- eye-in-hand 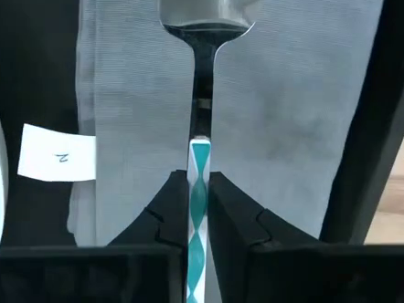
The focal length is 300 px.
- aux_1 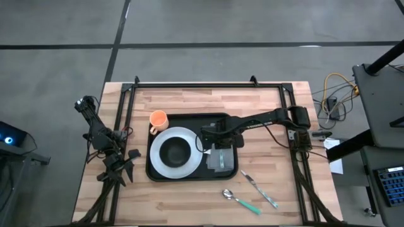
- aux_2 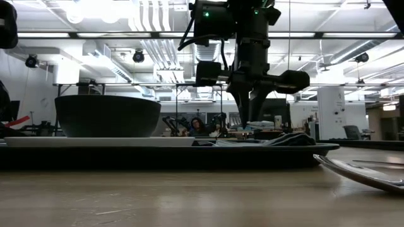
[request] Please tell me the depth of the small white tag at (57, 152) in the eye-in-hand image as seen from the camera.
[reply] Approximately 14.0 centimetres
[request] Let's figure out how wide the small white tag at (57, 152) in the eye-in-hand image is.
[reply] Approximately 2.4 centimetres
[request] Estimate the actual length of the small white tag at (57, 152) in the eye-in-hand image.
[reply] Approximately 3.4 centimetres
